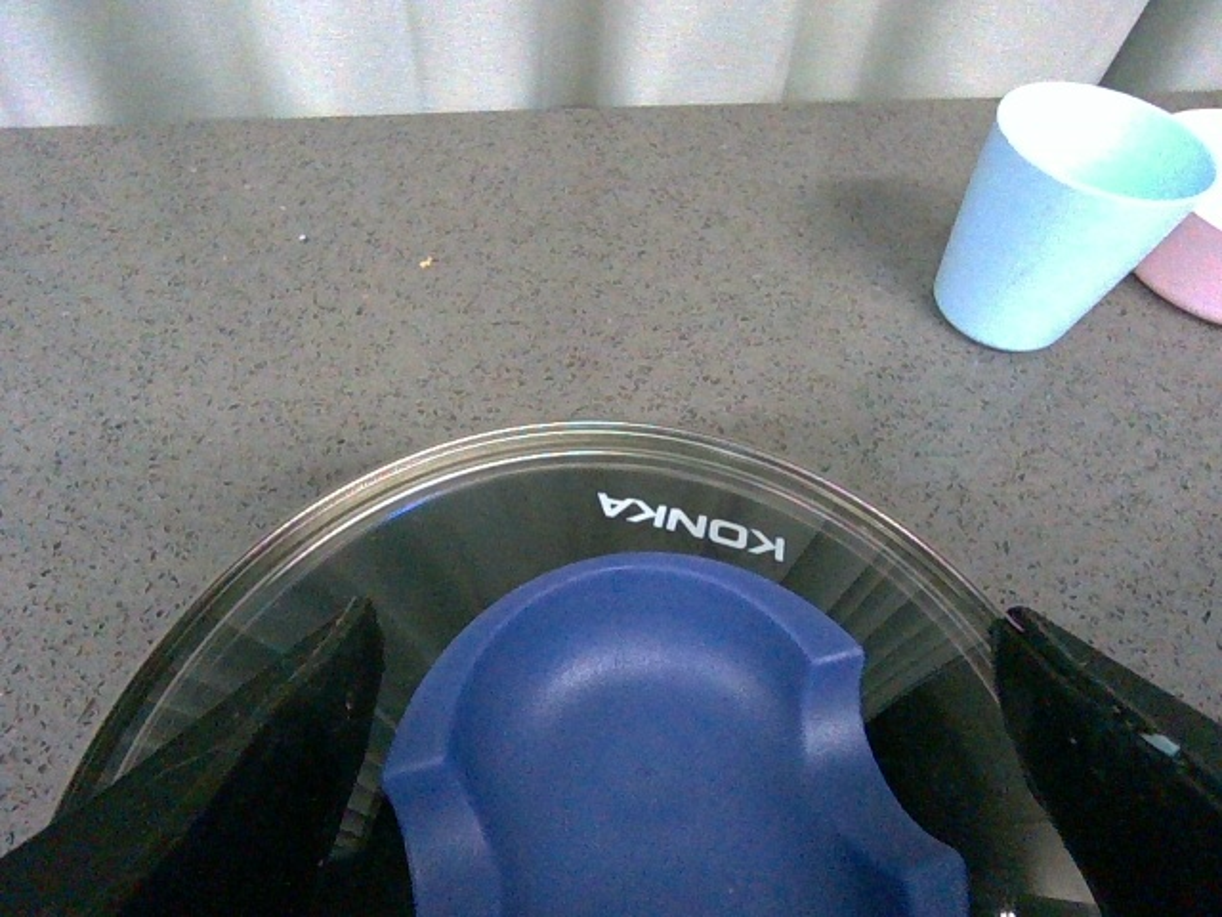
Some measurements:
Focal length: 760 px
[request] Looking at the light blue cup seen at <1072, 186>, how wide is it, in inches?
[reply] 3 inches
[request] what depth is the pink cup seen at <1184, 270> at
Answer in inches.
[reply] 13 inches
